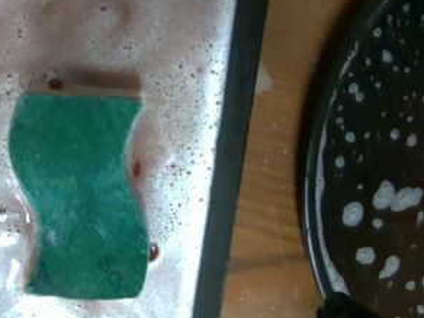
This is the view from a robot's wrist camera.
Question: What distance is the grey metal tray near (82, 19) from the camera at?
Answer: approximately 256 millimeters

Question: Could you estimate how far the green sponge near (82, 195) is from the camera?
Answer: approximately 249 millimeters

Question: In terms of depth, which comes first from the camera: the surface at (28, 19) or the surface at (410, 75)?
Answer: the surface at (28, 19)

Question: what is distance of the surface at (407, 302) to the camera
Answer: approximately 352 millimeters

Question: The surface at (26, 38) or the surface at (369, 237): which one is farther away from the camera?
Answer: the surface at (369, 237)

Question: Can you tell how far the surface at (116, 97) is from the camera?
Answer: approximately 251 millimeters

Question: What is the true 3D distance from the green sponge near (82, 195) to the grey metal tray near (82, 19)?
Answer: approximately 99 millimeters

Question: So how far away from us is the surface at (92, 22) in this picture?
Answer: approximately 258 millimeters

